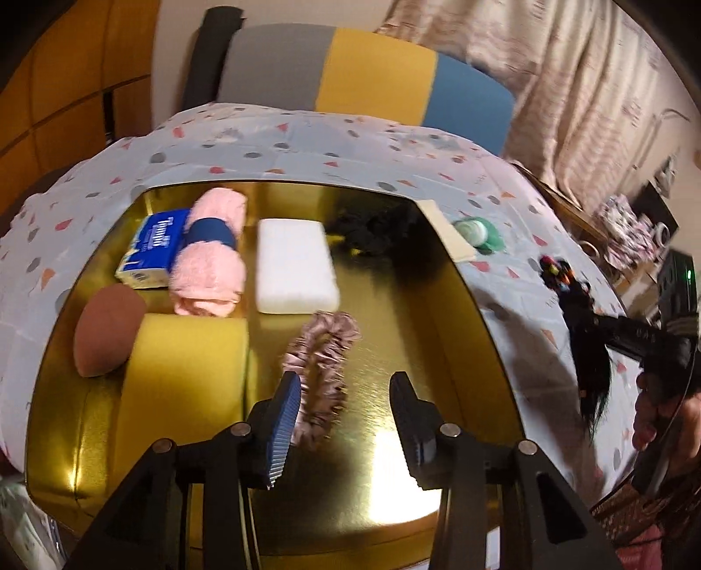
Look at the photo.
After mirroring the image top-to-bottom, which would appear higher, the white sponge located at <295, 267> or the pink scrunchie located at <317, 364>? the pink scrunchie
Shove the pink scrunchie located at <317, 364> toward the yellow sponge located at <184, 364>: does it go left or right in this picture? left
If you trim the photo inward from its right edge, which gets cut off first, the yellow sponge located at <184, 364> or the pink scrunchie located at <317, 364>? the pink scrunchie
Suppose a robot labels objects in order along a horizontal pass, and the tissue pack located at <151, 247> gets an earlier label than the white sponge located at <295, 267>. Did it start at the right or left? left
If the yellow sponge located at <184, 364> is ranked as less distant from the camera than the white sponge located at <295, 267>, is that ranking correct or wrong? correct
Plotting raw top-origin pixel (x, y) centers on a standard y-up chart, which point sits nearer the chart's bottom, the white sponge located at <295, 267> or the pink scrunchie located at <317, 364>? the white sponge
